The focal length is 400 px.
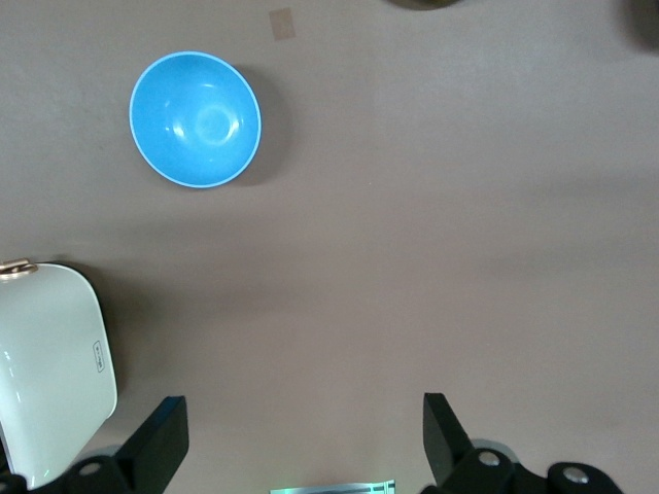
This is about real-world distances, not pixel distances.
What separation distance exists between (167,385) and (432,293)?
0.386m

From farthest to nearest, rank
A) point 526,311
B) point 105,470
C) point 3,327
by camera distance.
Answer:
point 526,311 → point 3,327 → point 105,470

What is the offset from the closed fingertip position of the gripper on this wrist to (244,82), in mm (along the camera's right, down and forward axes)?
(-79, -233, 239)

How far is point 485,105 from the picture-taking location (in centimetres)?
46.3

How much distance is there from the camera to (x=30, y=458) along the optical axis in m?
0.393

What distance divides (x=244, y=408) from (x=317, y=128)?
1.300 ft

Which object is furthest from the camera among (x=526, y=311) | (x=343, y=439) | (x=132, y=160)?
(x=343, y=439)

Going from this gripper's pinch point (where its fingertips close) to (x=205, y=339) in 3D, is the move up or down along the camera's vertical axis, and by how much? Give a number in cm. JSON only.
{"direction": "down", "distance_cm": 5.5}

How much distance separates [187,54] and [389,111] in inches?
8.79

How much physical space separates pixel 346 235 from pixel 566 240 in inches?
11.24

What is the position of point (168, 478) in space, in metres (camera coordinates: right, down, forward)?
(-0.054, 0.075, 0.130)

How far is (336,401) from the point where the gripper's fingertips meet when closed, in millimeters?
433

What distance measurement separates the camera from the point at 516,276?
52.3 centimetres

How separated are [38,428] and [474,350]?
51.8 cm

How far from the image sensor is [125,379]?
547mm

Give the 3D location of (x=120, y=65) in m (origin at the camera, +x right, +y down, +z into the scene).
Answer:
(-0.236, -0.208, 0.441)

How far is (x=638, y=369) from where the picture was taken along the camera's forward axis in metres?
0.571

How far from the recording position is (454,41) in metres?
0.444

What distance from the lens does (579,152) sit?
482mm

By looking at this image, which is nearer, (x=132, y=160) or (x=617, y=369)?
(x=132, y=160)

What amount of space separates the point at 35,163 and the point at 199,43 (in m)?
0.239

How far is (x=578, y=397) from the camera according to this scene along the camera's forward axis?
58.1 cm

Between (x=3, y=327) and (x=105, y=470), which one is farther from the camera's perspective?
(x=3, y=327)

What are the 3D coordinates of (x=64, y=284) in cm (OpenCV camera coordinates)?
(-31.3, 3.9, 46.1)

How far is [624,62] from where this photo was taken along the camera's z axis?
1.494 ft

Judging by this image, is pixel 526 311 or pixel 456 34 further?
pixel 526 311

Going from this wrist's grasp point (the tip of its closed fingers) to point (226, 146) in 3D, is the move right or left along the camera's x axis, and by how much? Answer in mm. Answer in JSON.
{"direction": "left", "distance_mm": 112}
